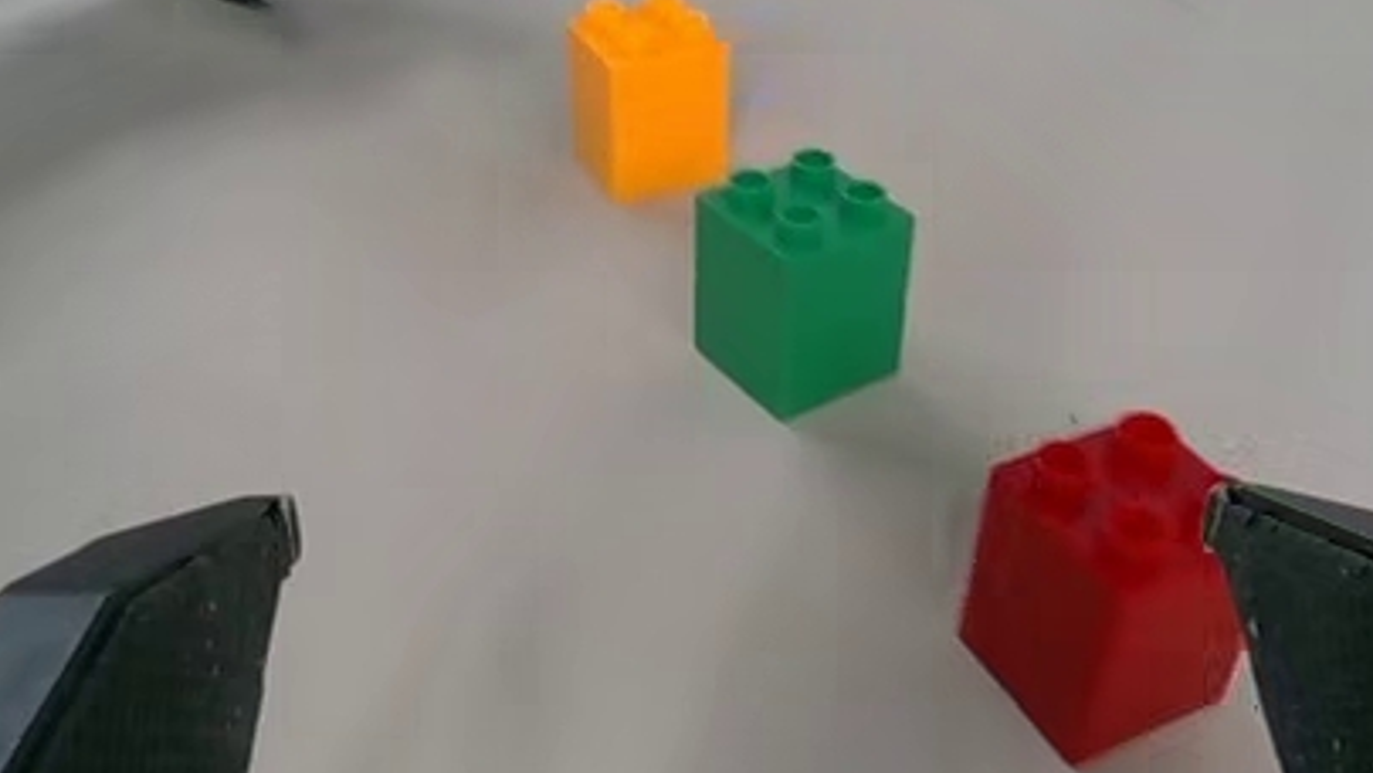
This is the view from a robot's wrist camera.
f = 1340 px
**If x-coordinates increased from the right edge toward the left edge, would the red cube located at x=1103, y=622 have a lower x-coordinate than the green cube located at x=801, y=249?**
yes

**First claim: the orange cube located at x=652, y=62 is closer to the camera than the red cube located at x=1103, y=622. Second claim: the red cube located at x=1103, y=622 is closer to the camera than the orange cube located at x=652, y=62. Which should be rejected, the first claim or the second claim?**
the first claim

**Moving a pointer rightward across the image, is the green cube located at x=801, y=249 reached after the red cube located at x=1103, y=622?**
no

